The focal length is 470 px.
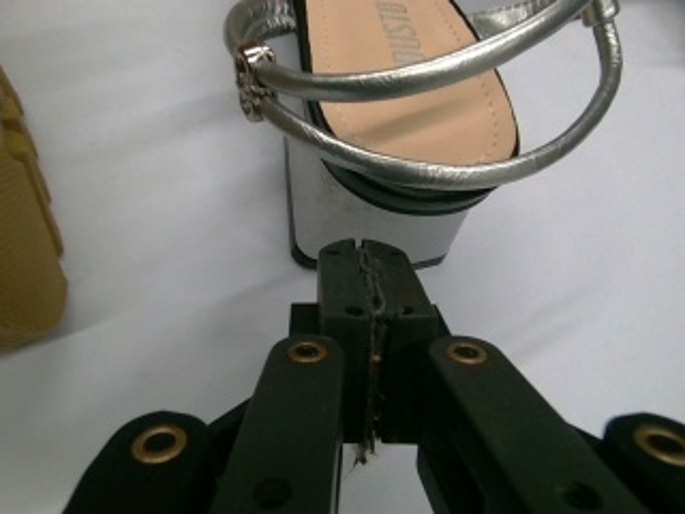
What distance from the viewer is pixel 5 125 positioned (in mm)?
115

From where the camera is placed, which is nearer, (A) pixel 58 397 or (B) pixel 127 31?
(A) pixel 58 397

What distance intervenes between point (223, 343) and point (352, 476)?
0.049 m

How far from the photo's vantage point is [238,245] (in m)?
0.144

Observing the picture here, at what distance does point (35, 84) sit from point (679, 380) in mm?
236

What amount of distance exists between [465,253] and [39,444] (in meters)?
0.133

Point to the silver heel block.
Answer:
[369,221]

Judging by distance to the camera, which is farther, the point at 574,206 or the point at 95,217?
the point at 574,206

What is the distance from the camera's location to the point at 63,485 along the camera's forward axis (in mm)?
108

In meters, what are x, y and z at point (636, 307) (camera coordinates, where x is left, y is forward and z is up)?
(-0.098, 0.160, -0.017)

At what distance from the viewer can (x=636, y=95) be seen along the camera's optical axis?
211 mm

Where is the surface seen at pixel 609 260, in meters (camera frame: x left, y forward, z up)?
(-0.093, 0.167, -0.001)

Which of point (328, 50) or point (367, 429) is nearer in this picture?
point (367, 429)

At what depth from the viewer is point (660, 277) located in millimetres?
167

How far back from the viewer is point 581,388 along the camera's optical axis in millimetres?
142

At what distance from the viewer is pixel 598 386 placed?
144mm

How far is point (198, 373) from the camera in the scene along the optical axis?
0.124 metres

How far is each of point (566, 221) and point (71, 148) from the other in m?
0.173
